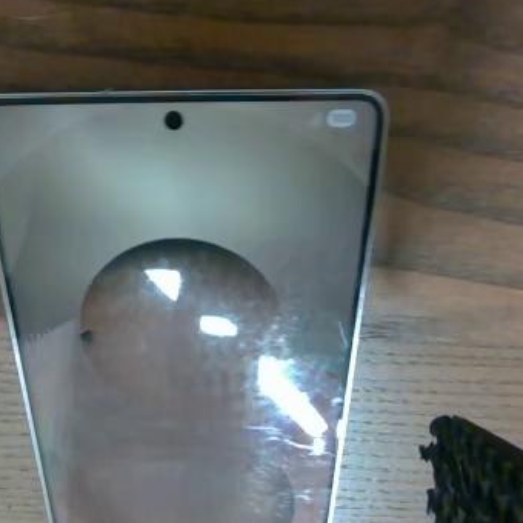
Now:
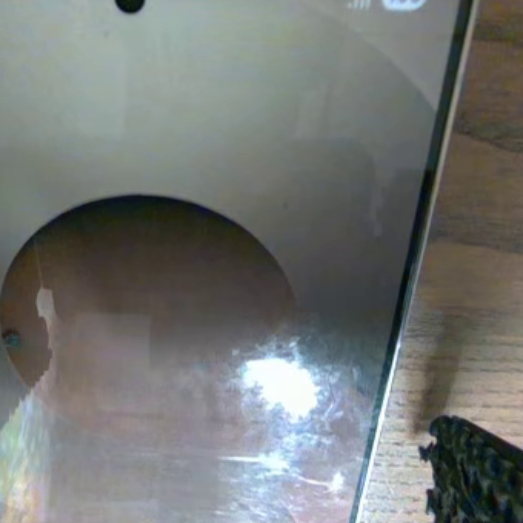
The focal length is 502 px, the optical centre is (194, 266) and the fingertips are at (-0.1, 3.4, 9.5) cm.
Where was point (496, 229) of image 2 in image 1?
[425, 260]
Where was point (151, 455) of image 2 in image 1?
[181, 424]
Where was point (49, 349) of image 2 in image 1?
[113, 344]
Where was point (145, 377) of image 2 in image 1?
[178, 364]
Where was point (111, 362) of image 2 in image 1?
[154, 353]
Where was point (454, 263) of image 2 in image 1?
[397, 284]
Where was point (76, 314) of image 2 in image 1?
[132, 319]
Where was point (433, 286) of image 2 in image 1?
[383, 300]
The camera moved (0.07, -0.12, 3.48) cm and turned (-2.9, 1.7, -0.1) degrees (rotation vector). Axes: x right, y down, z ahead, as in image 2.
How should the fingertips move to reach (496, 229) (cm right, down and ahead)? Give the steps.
In image 1: (425, 260)
Lens distortion: small
Without the rotation = (425, 260) rotated by (2.9, -1.7, 0.1) degrees = (408, 235)
Shift in x = 408 − 496 = -88 px
Pixels from centre = 408 − 194 = 214 px
Depth = (focal length × move right − pixels from centre × move ahead) / shift = (502 × 0.07 − 214 × 3.48) / (-88) = (35.14 − 744.72) / (-88) = -709.58 / (-88) = 8.1 cm
Right of the camera = (x − centre x) × depth / focal length = (496 − 194) × 8.1 / 502 = 4.9 cm
Down from the camera = (y − centre y) × depth / focal length = (229 − 266) × 8.1 / 502 = -0.6 cm
Offset = (right, down, depth) − fingertips = (4.9, -0.6, 8.1) − (-0.1, 3.4, 9.5) = (5.0, -4.0, -1.4) cm
If I closed now, would that point be between the fingertips? no
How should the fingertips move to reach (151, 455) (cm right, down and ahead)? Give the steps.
In image 1: (181, 424)
Lens distortion: small
Without the rotation = (181, 424) rotated by (2.9, -1.7, 0.1) degrees = (166, 397)
Shift in y = 397 − 455 = -58 px
Pixels from centre = 397 − 266 = 131 px
Depth = (focal length × move down − pixels from centre × move ahead) / shift = (502 × (-0.12) − 131 × 3.48) / (-58) = (-60.24 − 455.88) / (-58) = -516.12 / (-58) = 8.9 cm
Right of the camera = (x − centre x) × depth / focal length = (151 − 194) × 8.9 / 502 = -0.8 cm
Down from the camera = (y − centre y) × depth / focal length = (455 − 266) × 8.9 / 502 = 3.4 cm
Offset = (right, down, depth) − fingertips = (-0.8, 3.4, 8.9) − (-0.1, 3.4, 9.5) = (-0.7, 0.0, -0.6) cm
If I closed now, would that point be between the fingertips? yes
